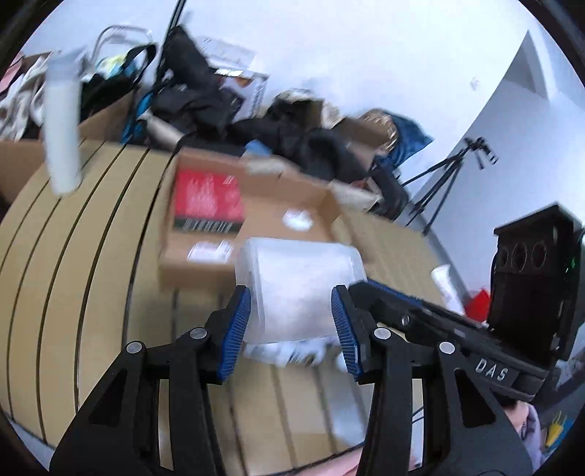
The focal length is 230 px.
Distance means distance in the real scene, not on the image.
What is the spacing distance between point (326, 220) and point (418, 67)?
102.1 cm

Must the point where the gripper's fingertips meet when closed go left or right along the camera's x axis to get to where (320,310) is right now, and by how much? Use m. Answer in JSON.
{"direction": "right", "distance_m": 0.019}

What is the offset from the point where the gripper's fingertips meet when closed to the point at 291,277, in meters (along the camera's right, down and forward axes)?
(0.001, -0.008, 0.005)

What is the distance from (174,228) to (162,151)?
12.38 inches

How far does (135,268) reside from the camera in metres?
0.23

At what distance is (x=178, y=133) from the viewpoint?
0.48 metres

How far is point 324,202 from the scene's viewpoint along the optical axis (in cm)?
48.2

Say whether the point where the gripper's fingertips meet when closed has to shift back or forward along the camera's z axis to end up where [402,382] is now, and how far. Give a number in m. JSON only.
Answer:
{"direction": "back", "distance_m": 0.079}

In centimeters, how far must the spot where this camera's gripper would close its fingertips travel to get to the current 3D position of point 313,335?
3.7

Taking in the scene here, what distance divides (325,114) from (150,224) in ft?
2.00

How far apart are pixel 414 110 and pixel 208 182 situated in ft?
3.78

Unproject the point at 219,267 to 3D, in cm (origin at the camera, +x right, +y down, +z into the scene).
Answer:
(-7.5, 3.6, 23.0)

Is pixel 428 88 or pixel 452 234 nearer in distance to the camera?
pixel 428 88

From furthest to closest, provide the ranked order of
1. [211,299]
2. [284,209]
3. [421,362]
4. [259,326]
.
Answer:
[284,209], [211,299], [259,326], [421,362]

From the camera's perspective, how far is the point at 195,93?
1.607 feet

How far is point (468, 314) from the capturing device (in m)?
1.53

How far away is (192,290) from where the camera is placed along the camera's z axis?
10.20 inches

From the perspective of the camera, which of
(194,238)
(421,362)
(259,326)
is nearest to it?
(421,362)

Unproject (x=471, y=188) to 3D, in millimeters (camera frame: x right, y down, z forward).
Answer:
(1982, -488, 1833)

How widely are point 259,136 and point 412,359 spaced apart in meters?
0.75

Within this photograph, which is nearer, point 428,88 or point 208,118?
point 208,118

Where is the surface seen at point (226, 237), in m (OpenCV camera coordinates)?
(-0.098, 0.006, 0.336)

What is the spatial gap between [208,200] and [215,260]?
0.09m

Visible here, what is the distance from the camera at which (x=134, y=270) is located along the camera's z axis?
23.4cm

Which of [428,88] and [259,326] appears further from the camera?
[428,88]

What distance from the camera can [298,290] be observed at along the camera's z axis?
0.13m

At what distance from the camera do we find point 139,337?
18.6 cm
